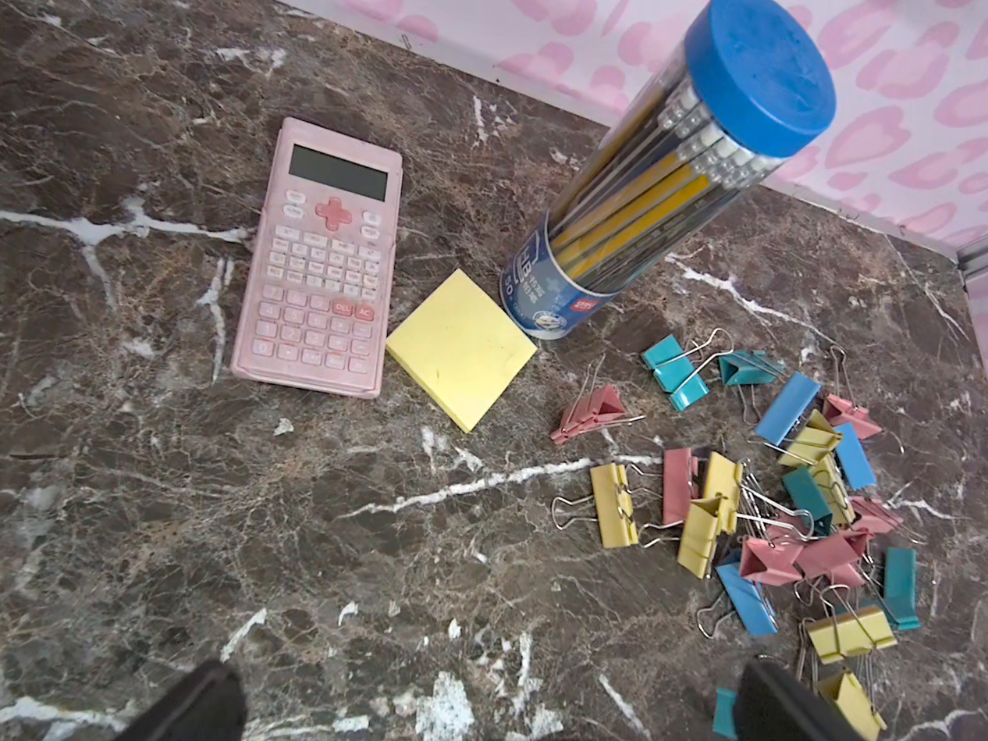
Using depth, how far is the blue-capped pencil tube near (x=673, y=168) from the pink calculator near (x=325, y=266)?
The Euclidean distance from the blue-capped pencil tube near (x=673, y=168) to the pink calculator near (x=325, y=266) measures 20.0 cm.

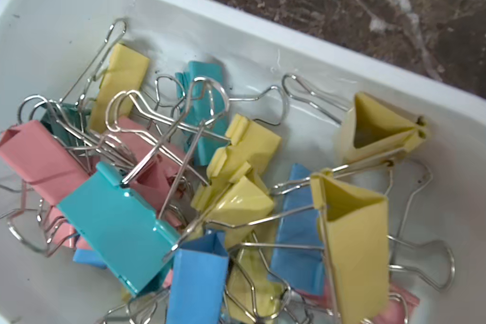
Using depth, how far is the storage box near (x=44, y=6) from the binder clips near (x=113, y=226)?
The Euclidean distance from the storage box near (x=44, y=6) to the binder clips near (x=113, y=226) measures 10.8 cm.

